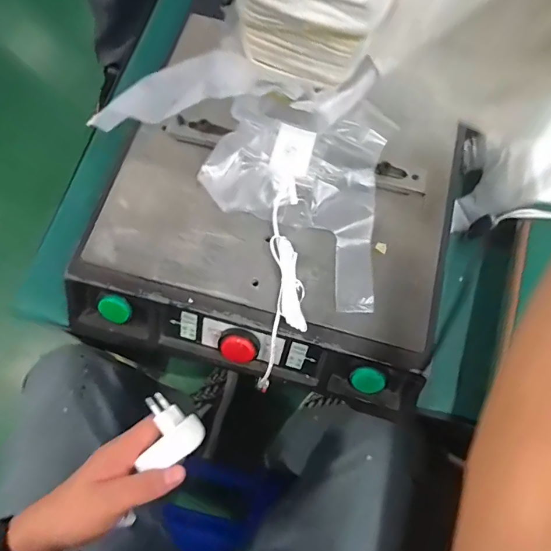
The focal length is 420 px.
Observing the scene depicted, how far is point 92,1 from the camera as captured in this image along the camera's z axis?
1.015 m

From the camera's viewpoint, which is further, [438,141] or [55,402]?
[55,402]

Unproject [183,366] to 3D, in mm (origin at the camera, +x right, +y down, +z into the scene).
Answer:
(-227, 225, 1032)

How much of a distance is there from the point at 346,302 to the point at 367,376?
8.3 cm

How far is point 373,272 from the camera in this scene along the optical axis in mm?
435

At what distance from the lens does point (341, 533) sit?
0.537 meters

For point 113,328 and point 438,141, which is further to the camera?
point 438,141

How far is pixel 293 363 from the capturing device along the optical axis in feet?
1.479

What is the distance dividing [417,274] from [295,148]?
0.594 feet

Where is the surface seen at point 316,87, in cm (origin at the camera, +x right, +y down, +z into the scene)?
(2.9, -13.3, 29.7)

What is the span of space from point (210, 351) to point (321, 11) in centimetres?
33.8

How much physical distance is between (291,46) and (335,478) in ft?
1.741

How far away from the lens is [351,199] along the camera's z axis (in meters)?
0.432

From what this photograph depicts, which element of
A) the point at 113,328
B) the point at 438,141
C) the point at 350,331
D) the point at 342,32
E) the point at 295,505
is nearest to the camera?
the point at 342,32

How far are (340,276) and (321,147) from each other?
0.139 m

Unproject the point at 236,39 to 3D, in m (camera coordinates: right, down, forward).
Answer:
(-0.028, -0.168, 0.298)

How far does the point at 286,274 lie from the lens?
41.3 cm

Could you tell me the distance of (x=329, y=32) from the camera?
0.257 meters

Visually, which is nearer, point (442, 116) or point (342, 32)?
point (342, 32)

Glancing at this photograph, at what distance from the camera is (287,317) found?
1.323 feet

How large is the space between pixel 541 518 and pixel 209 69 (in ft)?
1.082

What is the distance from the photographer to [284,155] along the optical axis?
0.433 m

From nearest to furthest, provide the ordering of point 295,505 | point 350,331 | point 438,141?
point 350,331, point 438,141, point 295,505
